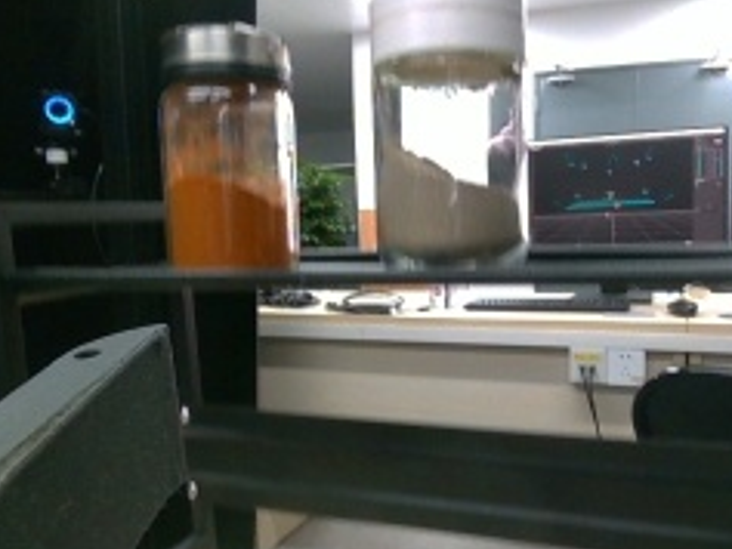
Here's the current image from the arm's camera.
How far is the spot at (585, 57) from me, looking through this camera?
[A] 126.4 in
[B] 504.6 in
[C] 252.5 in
[A]
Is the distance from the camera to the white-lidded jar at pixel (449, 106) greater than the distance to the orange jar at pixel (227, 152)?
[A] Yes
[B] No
[B]
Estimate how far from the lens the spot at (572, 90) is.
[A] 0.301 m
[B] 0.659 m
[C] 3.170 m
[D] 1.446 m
[C]
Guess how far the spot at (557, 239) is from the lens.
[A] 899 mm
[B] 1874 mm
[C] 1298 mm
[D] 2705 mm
[B]
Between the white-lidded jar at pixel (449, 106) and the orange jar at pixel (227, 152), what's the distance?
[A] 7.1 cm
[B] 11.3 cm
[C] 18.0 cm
[B]
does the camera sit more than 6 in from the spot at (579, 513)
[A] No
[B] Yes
[B]
